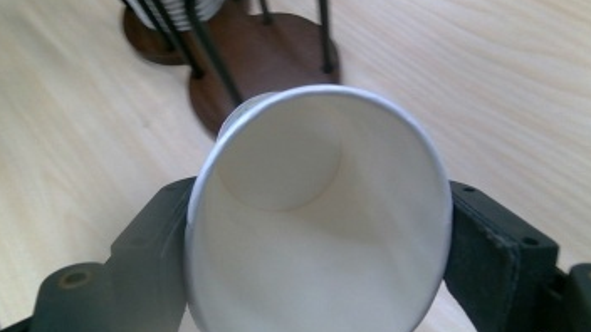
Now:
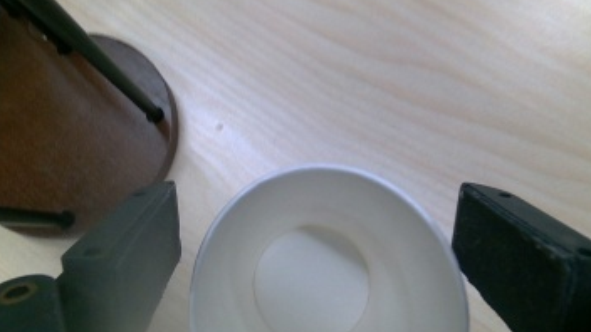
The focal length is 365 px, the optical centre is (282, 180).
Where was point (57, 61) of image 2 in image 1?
[261, 29]
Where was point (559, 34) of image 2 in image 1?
out of view
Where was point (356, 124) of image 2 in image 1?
[486, 93]
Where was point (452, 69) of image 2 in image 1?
[579, 59]
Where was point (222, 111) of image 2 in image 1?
[375, 74]
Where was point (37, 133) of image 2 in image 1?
[241, 73]
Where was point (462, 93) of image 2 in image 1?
[587, 77]
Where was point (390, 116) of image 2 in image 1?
[517, 90]
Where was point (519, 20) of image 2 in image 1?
out of view
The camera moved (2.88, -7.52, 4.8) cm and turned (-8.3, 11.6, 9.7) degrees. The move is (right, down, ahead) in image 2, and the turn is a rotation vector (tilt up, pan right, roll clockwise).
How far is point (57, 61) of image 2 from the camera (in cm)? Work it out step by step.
Match in image 1: (261, 29)
Lens distortion: small
With the camera's turn undone = (261, 29) rotated by (8.3, -11.6, -9.7) degrees = (147, -32)
Disparity in y = -32 - 61 = -93 px
Pixels from centre = -32 - 180 = -212 px
Depth = (focal length · move down - pixels from centre · move ahead) / disparity = (365 · (-7.52) - (-212) · 4.8) / (-93) = (-2744.8 - (-1017.6)) / (-93) = -1727.2 / (-93) = 18.6 cm
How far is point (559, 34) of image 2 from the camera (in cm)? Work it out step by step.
Match in image 1: out of view, so can't triangulate
Estimated depth ≈ 19.1 cm
